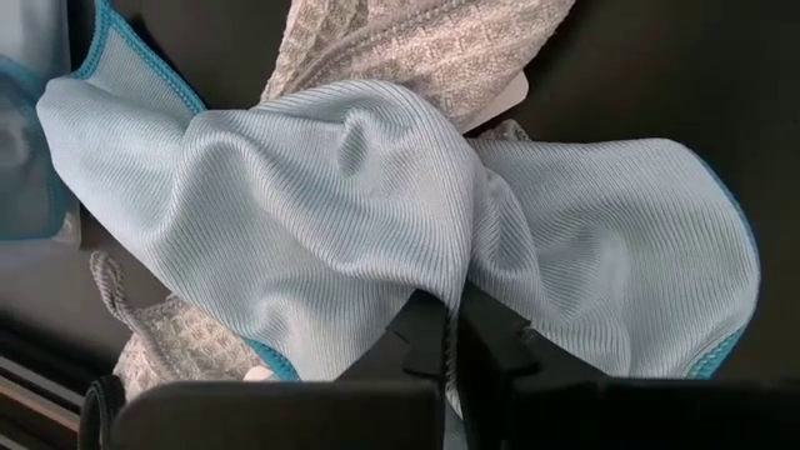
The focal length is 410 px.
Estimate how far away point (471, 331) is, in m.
0.076
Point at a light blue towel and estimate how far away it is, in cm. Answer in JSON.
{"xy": [301, 206], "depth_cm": 11.4}
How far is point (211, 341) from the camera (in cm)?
15.3
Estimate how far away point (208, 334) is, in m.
0.153
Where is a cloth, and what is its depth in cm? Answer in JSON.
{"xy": [448, 48], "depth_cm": 12.2}
